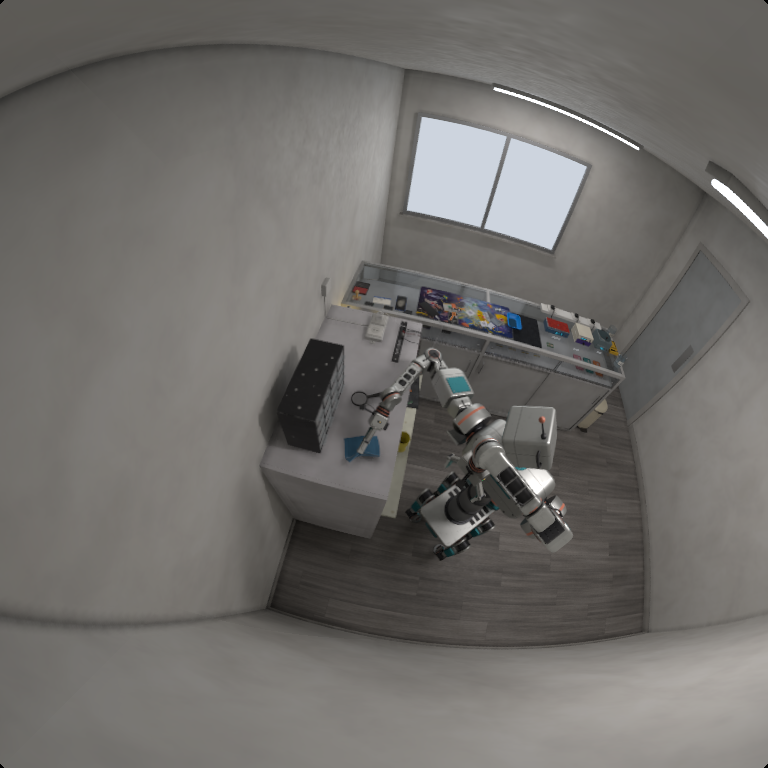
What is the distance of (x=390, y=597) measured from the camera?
6.536ft

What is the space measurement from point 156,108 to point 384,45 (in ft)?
2.163

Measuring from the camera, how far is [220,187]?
0.623 metres

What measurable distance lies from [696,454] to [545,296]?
99.71 inches

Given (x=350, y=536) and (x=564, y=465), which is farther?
(x=564, y=465)

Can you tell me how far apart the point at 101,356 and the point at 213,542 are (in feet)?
2.801

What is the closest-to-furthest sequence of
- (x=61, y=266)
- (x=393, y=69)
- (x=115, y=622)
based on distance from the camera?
1. (x=61, y=266)
2. (x=115, y=622)
3. (x=393, y=69)

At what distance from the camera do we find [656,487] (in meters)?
2.364

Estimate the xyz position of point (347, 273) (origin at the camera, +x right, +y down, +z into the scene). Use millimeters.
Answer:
(-262, -793, 2236)

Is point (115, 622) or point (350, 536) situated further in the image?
point (350, 536)

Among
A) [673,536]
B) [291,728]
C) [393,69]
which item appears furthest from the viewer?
[673,536]

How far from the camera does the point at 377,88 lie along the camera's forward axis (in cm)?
147.4

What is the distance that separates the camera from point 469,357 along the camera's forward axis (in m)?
2.446

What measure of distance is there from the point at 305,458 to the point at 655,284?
4218mm

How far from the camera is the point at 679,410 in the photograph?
2285 mm

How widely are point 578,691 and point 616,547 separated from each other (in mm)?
2300

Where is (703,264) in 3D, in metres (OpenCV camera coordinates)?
(3.255, -1.217, 2.002)

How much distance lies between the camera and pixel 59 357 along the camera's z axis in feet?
1.078

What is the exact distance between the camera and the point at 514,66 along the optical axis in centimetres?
49.5

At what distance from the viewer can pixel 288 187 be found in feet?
3.176

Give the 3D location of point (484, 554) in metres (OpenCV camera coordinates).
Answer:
(0.788, 1.336, 2.228)

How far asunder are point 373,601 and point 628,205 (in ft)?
14.209

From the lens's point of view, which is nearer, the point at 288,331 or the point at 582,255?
the point at 288,331
